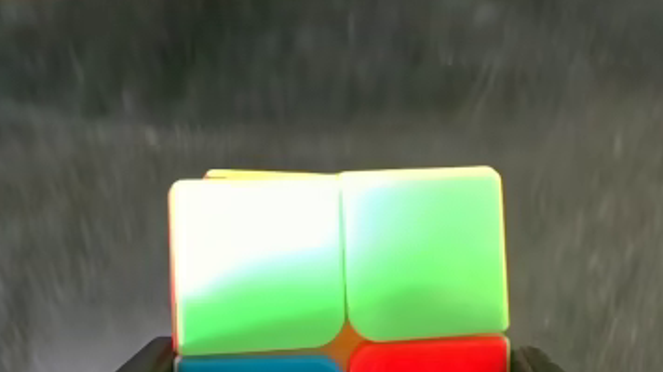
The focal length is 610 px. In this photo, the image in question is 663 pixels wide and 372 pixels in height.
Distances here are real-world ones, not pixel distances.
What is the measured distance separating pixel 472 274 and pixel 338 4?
195 mm

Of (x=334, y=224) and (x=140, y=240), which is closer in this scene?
(x=334, y=224)

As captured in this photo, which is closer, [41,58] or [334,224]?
[334,224]

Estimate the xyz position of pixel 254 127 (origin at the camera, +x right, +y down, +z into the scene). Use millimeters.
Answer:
(-31, -24, 248)

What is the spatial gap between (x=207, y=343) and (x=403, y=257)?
3.0 cm

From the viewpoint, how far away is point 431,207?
88mm

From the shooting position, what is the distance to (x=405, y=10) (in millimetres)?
261

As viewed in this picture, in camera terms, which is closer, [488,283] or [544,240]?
[488,283]

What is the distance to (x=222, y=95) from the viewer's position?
0.249 m

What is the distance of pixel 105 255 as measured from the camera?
0.770ft

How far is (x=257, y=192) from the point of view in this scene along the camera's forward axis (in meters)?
0.088

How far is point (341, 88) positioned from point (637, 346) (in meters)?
0.158

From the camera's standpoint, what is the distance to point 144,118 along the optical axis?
0.806ft

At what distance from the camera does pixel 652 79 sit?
0.861ft

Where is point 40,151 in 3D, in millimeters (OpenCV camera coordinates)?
(-114, -14, 241)

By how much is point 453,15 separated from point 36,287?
0.200m

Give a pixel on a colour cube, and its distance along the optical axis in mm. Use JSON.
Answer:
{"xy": [338, 326], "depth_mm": 86}

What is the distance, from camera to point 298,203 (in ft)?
0.287
